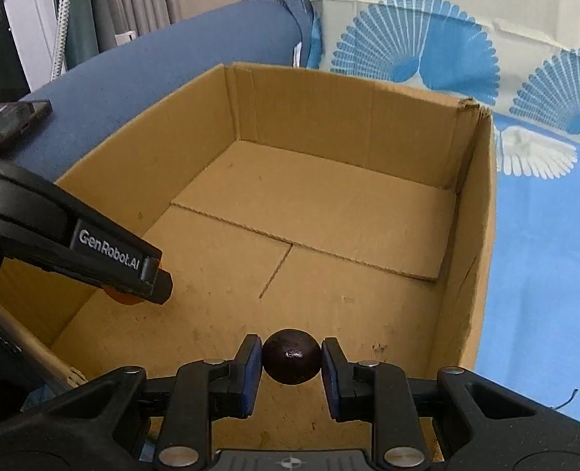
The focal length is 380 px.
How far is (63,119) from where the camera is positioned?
0.953 feet

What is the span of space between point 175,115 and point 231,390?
315 millimetres

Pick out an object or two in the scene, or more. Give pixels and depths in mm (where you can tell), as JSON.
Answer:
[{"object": "small dark round fruit", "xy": [291, 356], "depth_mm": 135}, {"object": "mandarin", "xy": [122, 297]}, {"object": "blue patterned cloth", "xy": [551, 281], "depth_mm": 313}]

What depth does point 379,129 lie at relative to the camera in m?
0.367

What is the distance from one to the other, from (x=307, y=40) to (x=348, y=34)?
70 millimetres

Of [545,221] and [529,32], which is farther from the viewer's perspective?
[529,32]

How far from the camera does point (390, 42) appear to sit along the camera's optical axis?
535mm

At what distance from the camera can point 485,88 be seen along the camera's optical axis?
0.503 m

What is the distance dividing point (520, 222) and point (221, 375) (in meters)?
0.391

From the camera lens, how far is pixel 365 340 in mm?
261

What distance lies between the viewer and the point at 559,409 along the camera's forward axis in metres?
0.223

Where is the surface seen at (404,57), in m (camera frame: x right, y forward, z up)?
(0.179, 0.540, 0.283)

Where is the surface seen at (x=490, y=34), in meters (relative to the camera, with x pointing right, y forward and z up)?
(0.296, 0.458, 0.304)

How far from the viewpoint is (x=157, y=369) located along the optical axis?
0.818 ft

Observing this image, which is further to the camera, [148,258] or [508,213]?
[508,213]

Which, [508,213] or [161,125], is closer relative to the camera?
[161,125]

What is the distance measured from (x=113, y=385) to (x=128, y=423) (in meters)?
0.014

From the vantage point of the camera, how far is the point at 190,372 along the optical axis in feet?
0.290
